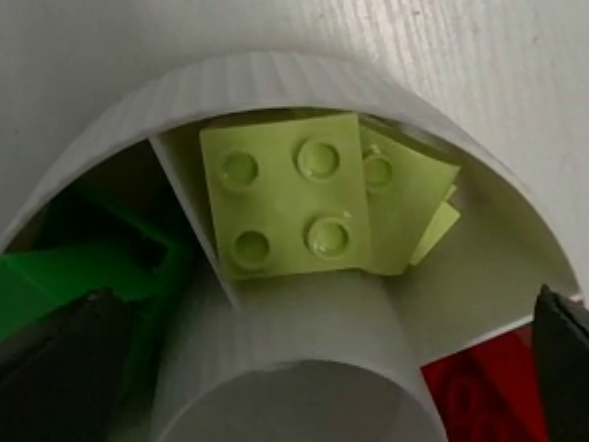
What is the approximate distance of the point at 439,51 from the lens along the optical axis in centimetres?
24.9

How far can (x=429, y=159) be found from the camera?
7.15 inches

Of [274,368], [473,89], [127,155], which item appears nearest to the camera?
[274,368]

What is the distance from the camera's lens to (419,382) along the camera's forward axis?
16.1 cm

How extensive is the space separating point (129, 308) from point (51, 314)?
3.3cm

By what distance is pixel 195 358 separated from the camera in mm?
161

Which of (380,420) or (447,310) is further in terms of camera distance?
(447,310)

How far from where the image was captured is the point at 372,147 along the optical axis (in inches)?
6.99

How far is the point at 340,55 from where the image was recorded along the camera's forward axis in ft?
0.811

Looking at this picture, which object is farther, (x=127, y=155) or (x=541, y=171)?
(x=541, y=171)

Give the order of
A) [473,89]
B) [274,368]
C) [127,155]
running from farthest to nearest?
[473,89]
[127,155]
[274,368]

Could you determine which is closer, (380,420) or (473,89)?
(380,420)

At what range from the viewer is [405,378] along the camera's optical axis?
0.156 meters

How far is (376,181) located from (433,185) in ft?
0.054

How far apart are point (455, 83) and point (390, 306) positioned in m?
0.095

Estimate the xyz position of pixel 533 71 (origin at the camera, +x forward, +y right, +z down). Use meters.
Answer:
(0.254, 0.079, -0.049)

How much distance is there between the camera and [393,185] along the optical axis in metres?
0.182

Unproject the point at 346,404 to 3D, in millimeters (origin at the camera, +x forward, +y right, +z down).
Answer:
(169, 11, 40)

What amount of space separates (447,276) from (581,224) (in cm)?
10.0

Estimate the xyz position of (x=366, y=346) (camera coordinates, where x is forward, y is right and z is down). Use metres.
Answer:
(0.157, 0.015, 0.025)

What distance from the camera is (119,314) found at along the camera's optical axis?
0.503 feet

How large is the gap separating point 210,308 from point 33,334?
2.25 inches

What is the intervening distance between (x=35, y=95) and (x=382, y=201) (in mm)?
121
